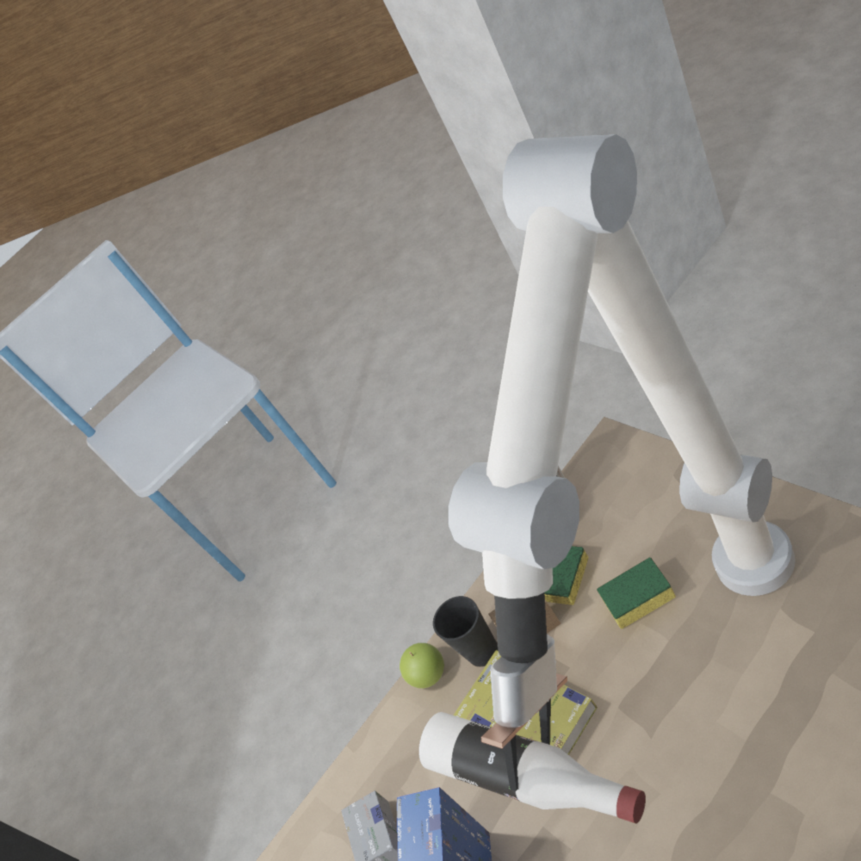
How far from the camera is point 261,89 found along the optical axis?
453.4 cm

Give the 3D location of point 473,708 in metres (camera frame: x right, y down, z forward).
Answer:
(0.063, 0.402, 1.400)

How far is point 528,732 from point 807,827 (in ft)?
1.217

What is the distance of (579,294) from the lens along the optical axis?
854 mm

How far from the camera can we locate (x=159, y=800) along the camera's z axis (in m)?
2.426

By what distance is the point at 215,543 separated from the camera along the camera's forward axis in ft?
9.698

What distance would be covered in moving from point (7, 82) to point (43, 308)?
2.584 meters

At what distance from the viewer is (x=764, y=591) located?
4.403 feet

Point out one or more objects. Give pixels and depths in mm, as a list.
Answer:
- cup (458,623): 1473 mm
- bottle (535,770): 935 mm

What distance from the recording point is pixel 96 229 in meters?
4.878

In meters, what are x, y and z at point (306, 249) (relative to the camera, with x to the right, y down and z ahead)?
(-0.492, -0.722, 3.851)

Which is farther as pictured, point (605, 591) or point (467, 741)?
point (605, 591)

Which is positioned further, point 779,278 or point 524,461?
point 779,278

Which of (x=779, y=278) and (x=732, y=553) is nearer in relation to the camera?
(x=732, y=553)

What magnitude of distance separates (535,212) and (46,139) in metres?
4.580

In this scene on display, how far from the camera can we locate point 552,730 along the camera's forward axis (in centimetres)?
132.6

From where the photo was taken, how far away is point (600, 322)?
105.13 inches

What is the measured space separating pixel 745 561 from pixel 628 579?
172 millimetres
